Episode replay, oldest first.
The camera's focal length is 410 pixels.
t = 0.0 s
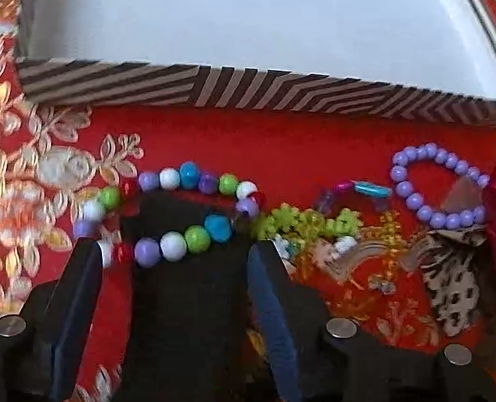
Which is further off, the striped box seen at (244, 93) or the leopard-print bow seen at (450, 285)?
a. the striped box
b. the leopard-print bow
b.
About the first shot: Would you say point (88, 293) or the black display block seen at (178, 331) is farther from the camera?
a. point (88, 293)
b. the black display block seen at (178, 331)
b.
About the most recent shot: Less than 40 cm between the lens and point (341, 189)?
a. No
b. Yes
b.
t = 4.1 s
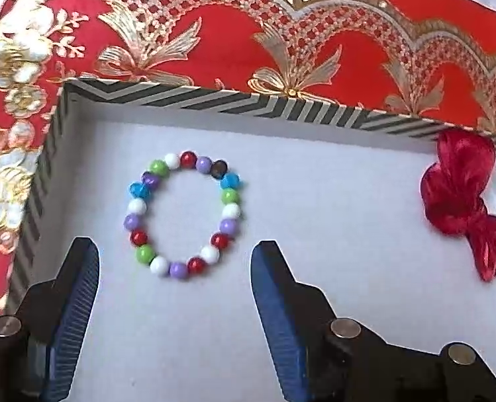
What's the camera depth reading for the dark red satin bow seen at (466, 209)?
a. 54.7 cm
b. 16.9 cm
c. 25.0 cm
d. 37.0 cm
c.
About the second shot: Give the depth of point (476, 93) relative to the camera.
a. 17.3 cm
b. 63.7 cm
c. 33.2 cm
c.
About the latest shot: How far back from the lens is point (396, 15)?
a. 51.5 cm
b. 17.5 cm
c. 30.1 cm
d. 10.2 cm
c.
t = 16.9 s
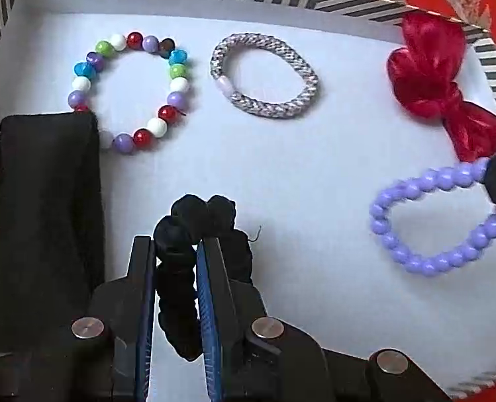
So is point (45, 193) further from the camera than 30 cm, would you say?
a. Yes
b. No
b.
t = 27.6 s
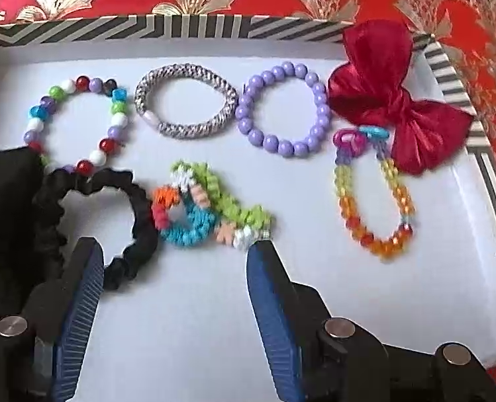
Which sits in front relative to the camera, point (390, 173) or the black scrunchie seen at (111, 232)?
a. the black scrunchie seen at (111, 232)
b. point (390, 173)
a.
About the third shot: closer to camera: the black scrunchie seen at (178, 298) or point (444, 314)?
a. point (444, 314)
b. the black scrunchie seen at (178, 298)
b.
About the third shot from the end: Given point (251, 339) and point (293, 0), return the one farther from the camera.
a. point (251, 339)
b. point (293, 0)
b.
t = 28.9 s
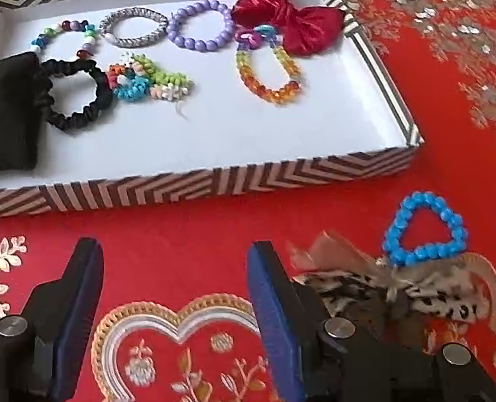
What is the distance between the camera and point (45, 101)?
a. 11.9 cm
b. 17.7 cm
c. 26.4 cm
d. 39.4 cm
c.
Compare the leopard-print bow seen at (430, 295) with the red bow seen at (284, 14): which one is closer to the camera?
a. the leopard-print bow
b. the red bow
a.
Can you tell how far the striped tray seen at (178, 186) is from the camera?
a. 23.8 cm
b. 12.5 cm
a.
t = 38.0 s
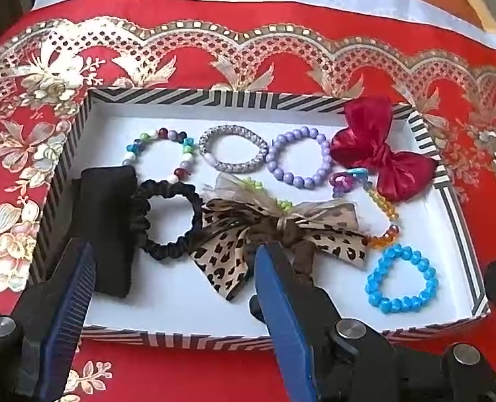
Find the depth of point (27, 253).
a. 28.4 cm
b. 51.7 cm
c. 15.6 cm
a.
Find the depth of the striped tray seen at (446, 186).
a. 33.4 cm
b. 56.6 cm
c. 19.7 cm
a.
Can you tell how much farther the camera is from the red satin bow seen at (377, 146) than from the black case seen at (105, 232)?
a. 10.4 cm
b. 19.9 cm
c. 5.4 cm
a.
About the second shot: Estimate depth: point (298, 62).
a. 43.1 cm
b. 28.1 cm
b.
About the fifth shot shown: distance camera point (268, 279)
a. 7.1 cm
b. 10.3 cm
b.
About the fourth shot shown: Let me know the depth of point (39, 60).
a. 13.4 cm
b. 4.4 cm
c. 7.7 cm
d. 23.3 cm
d.
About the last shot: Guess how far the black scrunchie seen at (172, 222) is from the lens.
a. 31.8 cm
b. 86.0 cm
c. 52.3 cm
a.
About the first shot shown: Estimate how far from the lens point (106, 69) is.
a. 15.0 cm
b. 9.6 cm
a.
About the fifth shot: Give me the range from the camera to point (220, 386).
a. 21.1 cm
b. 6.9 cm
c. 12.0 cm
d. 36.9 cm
a.
